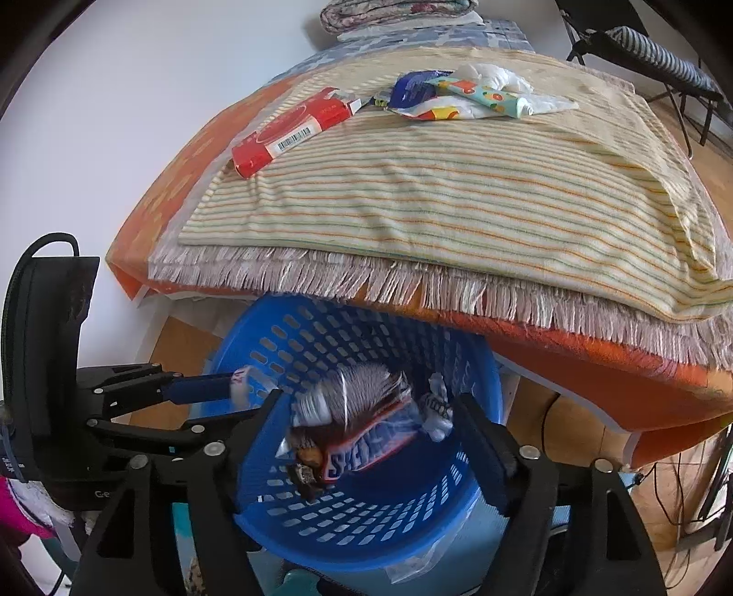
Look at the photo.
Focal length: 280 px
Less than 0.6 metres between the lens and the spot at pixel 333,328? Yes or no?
yes
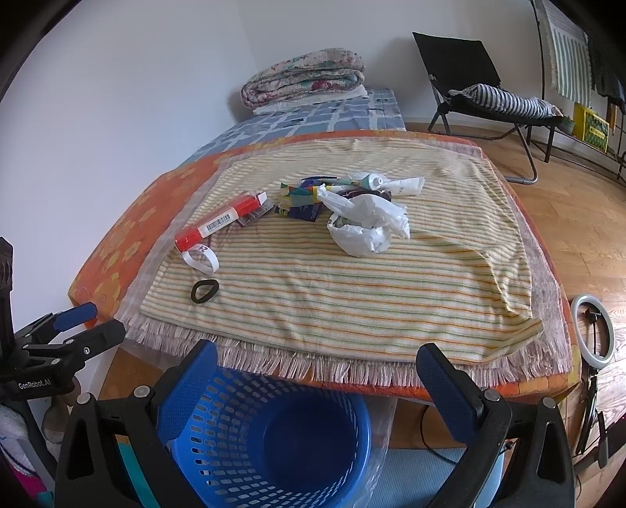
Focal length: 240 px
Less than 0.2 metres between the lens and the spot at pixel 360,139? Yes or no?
no
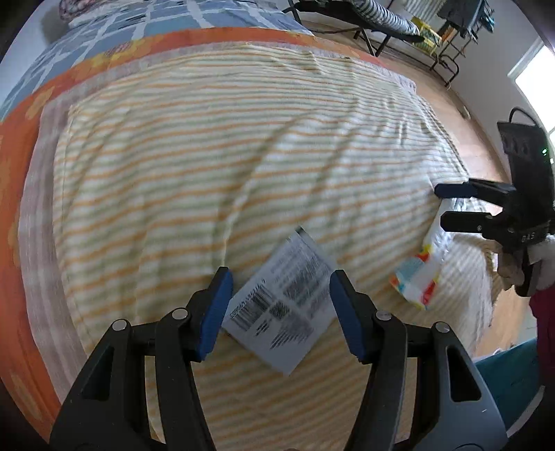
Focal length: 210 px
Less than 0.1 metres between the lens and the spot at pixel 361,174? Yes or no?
no
